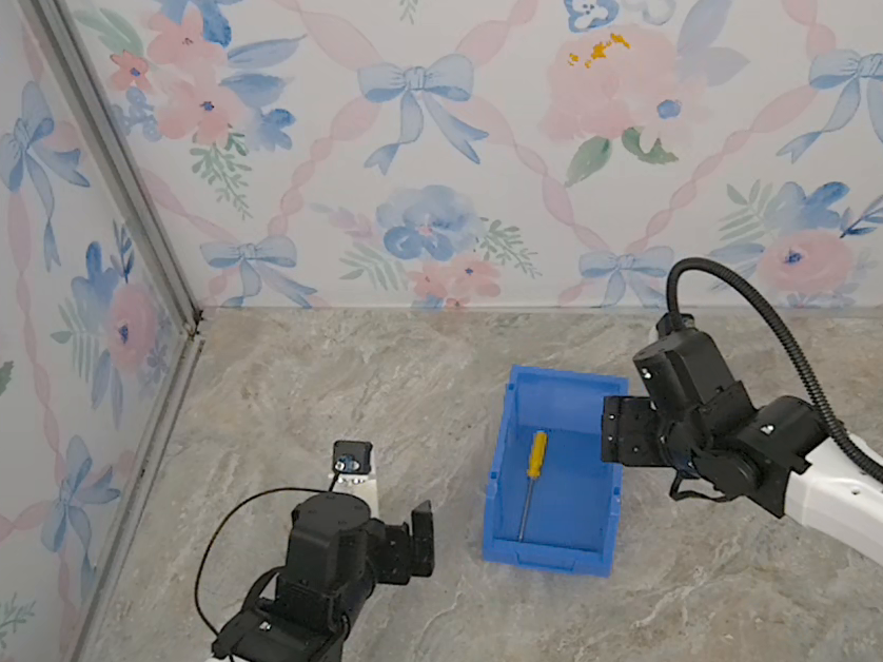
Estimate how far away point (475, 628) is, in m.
0.911
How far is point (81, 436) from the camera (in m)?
0.977
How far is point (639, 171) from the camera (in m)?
1.071
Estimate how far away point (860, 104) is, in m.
0.996
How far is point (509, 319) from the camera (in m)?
1.217
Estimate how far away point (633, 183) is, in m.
1.089
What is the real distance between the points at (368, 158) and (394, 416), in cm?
35.2
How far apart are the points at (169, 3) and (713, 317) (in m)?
0.840
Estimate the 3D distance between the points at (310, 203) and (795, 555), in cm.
80.2
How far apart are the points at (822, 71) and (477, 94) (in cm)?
42.2
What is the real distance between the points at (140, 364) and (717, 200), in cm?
86.2
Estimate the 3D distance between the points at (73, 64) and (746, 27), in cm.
78.4
